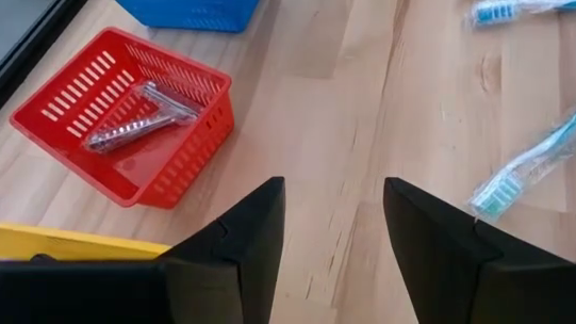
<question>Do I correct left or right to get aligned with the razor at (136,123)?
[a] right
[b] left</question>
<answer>b</answer>
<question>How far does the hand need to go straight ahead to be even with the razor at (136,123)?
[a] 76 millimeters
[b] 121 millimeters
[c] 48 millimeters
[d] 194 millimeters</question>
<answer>d</answer>
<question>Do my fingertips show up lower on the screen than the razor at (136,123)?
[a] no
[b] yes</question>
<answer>b</answer>
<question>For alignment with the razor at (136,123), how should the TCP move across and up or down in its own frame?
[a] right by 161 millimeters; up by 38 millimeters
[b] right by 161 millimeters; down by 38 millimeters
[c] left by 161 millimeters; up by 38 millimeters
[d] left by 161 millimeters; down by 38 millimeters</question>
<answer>d</answer>
